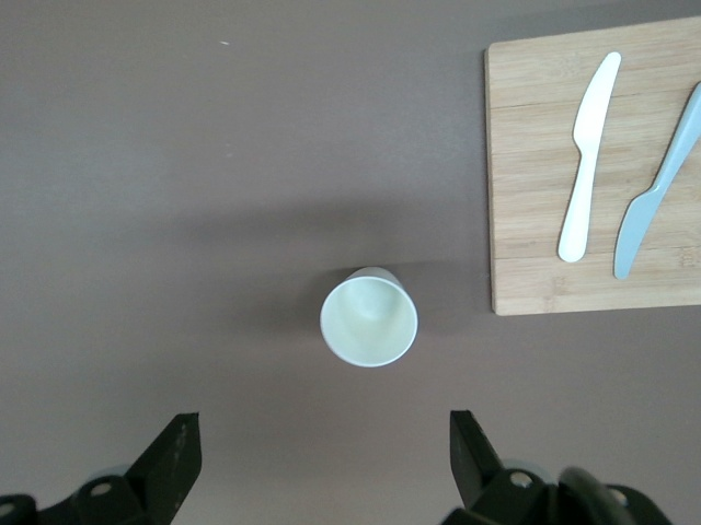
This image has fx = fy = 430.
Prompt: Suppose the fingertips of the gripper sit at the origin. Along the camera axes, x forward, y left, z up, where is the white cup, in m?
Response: [0.246, -0.026, 0.013]

